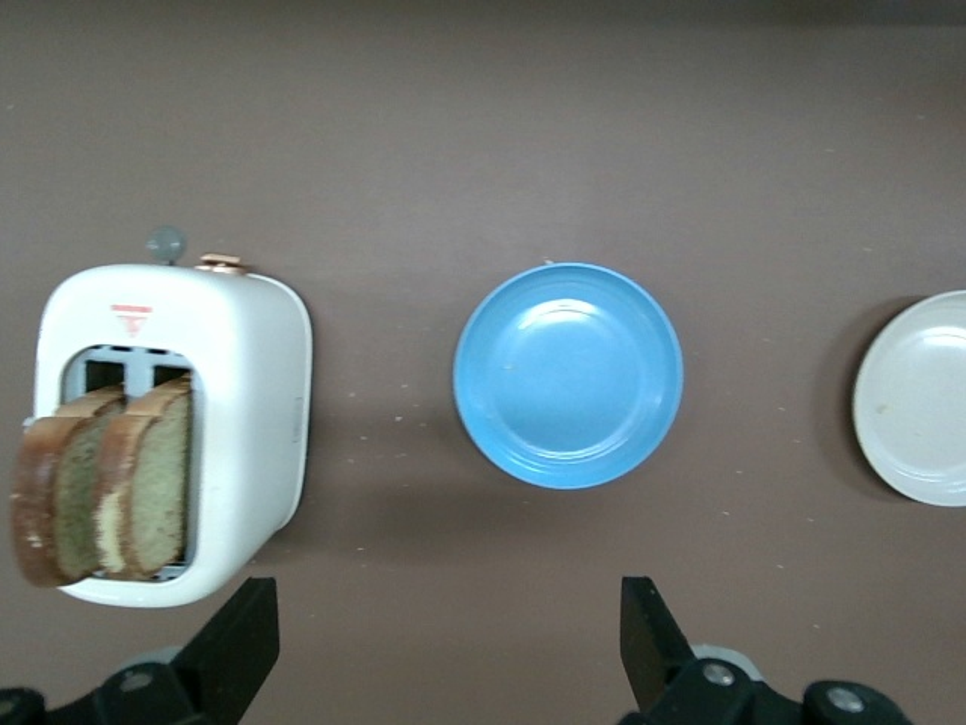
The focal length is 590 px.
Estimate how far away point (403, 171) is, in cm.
51.2
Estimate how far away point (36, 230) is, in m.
0.505
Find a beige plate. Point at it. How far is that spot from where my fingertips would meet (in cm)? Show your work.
Where the fingertips would meet: at (452, 590), depth ≈ 16.4 cm
Beige plate: at (921, 397), depth ≈ 54.3 cm
Forward = object depth - fingertip depth = 54.3 - 16.4 = 37.9 cm
Right of the fingertips ≈ 41.7 cm
Down from the fingertips ≈ -3.5 cm
Straight-line distance = √(forward² + right² + down²) = √(37.9² + 41.7² + (-3.5)²) = 56.5 cm
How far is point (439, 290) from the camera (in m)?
0.524
